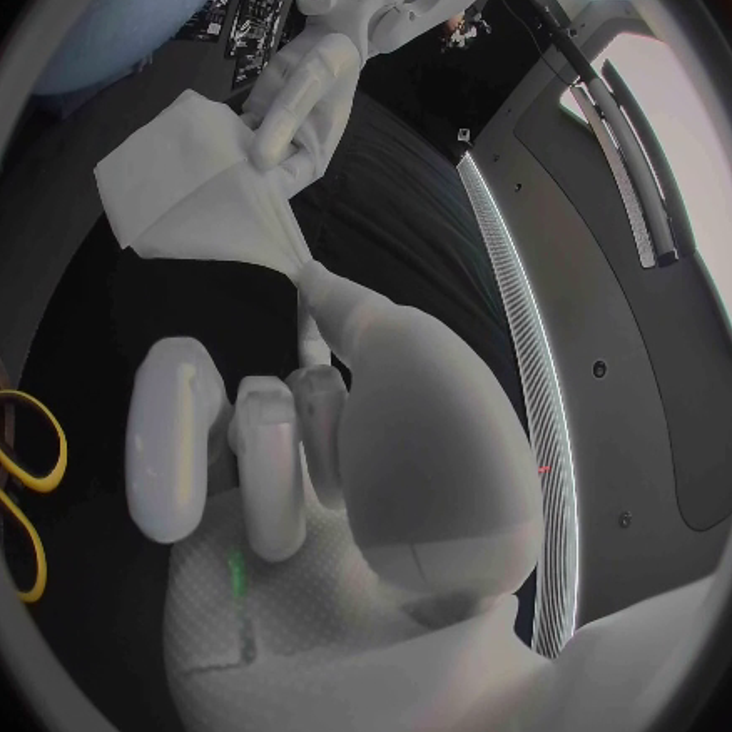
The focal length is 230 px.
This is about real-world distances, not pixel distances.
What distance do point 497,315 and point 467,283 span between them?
1.086ft

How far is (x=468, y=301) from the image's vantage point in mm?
1200

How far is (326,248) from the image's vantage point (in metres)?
0.748

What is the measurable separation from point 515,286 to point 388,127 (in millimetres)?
1526

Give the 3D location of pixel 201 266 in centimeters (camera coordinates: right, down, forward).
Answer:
(-44.2, -21.2, 48.1)

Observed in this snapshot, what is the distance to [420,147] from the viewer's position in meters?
1.768

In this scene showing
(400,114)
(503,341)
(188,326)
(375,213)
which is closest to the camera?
(188,326)

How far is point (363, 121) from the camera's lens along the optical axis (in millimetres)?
1348

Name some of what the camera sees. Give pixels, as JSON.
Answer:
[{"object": "mask", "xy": [189, 183]}]

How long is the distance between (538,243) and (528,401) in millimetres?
952

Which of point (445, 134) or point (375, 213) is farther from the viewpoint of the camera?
point (445, 134)

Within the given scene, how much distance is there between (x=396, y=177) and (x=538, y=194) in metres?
1.201

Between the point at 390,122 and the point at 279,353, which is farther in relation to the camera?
the point at 390,122

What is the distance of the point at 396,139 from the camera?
4.998ft

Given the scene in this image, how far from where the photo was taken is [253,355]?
50.9 centimetres

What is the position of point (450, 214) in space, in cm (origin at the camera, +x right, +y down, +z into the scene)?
(65.2, -91.8, 149.5)

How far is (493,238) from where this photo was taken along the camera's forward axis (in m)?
1.663

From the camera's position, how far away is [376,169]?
1.132 m
